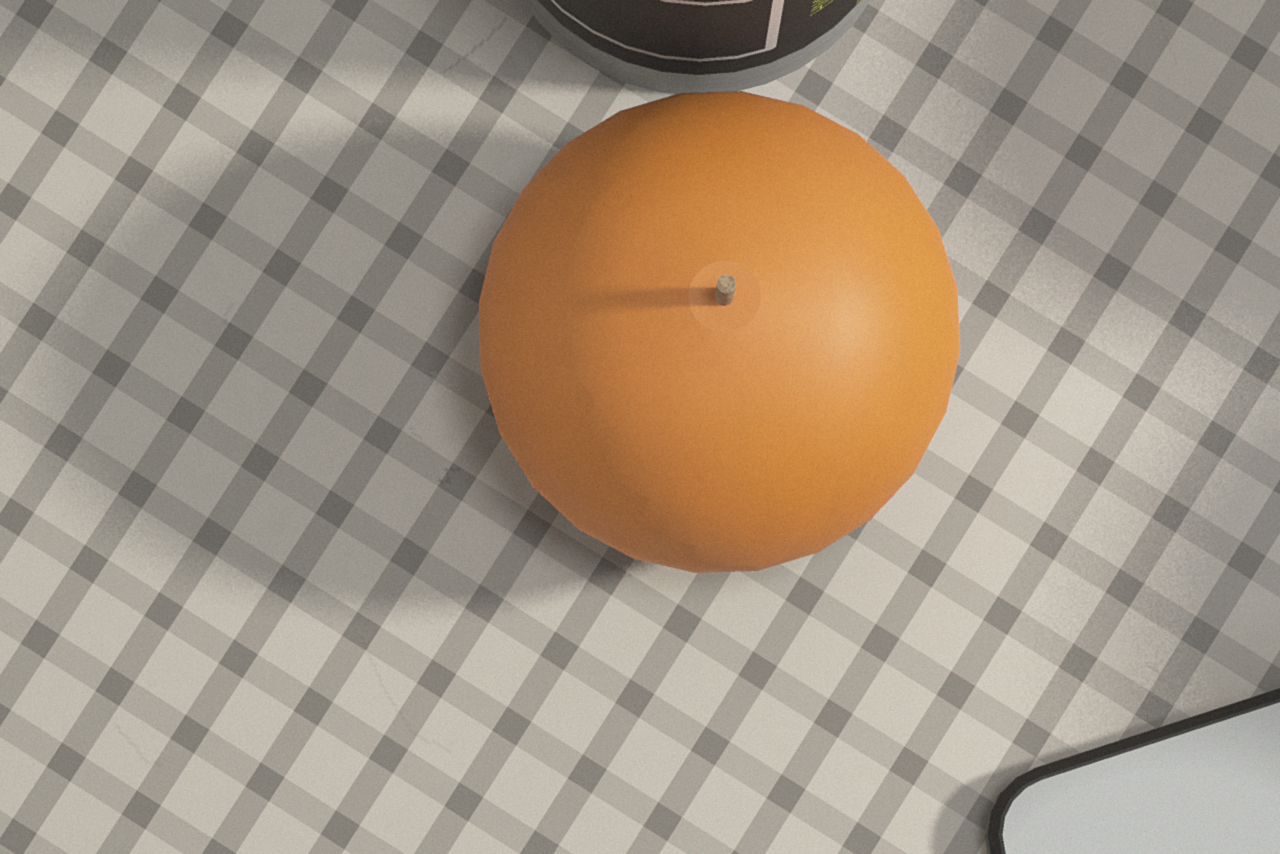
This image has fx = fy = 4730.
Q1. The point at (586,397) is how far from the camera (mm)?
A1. 630 mm

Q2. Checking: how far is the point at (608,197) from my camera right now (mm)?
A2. 632 mm

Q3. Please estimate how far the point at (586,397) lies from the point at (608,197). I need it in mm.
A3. 27 mm

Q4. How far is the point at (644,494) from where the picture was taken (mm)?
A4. 633 mm

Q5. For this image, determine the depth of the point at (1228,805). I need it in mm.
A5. 670 mm

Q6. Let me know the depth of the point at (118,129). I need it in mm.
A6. 690 mm

